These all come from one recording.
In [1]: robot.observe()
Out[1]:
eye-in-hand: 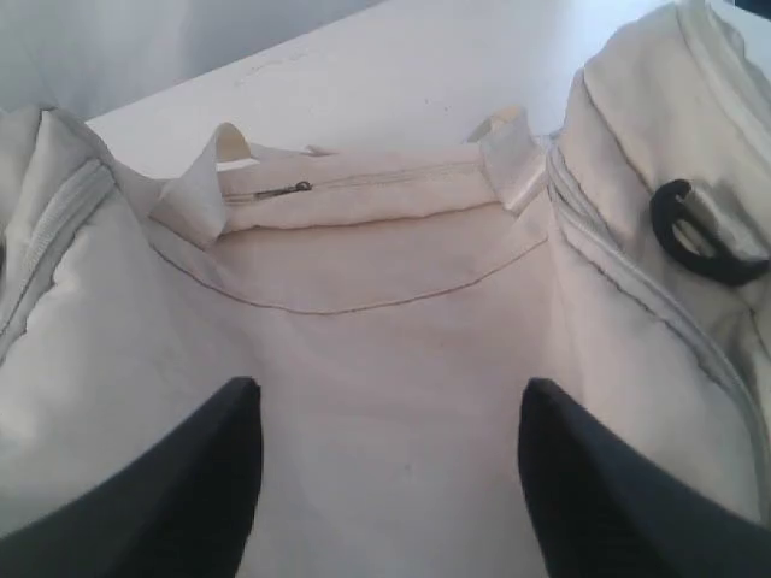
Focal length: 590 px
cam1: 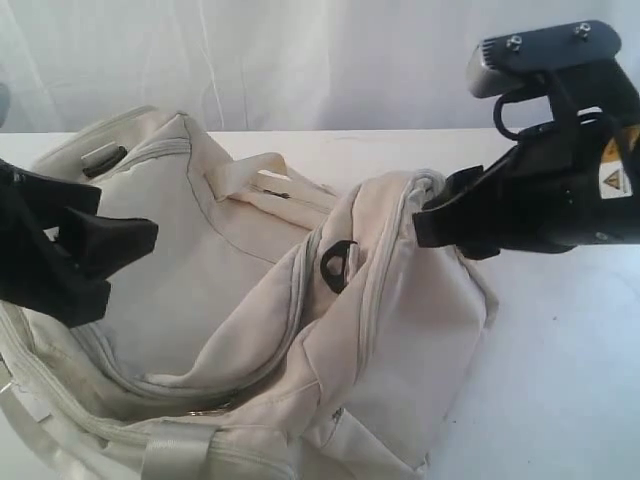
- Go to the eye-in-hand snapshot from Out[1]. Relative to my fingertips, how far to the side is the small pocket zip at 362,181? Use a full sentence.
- The left/right displacement of the small pocket zip at 362,181 relative to the tool tip is 16 mm to the left.
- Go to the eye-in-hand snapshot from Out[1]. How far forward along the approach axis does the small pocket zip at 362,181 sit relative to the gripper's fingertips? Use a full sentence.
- The along-axis distance from the fingertips to the small pocket zip at 362,181 works out to 293 mm.
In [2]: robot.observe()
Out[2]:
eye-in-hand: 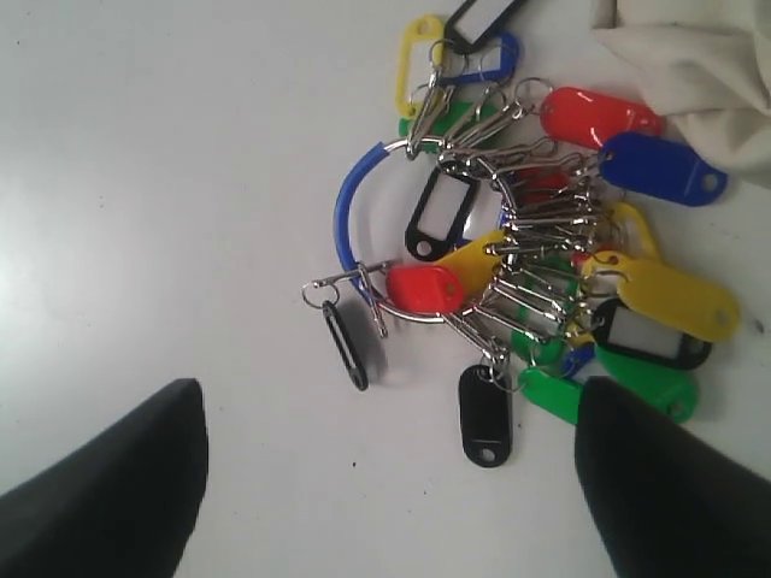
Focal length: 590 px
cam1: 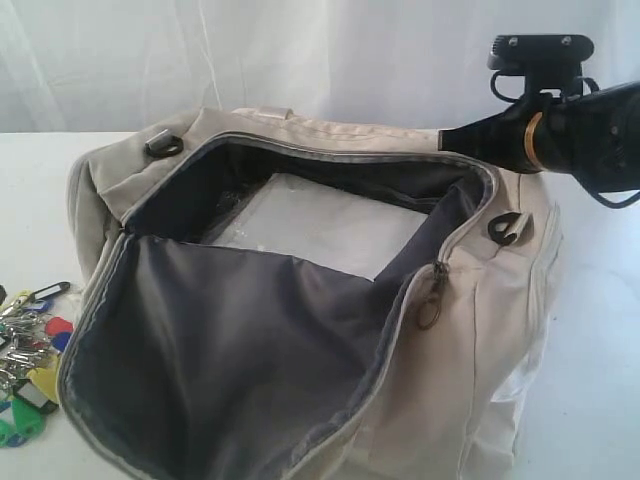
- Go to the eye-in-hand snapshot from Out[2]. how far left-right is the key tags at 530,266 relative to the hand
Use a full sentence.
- Seen from the wrist camera, the key tags at 530,266 are offset from the fingertips by 59 mm to the right.
